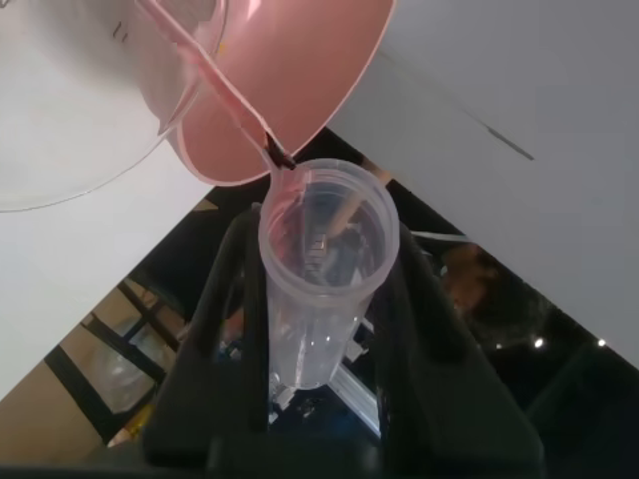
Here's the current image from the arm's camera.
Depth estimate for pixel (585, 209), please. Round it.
Around 0.39 m.
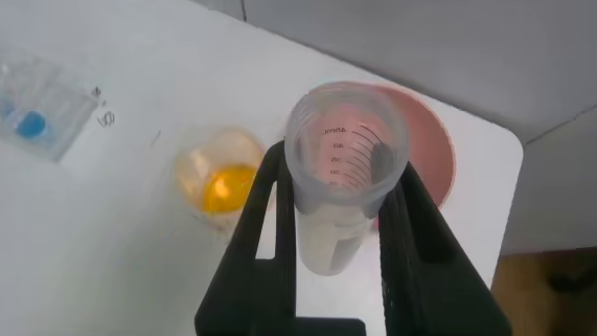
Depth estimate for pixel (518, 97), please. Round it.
Around 0.37 m.
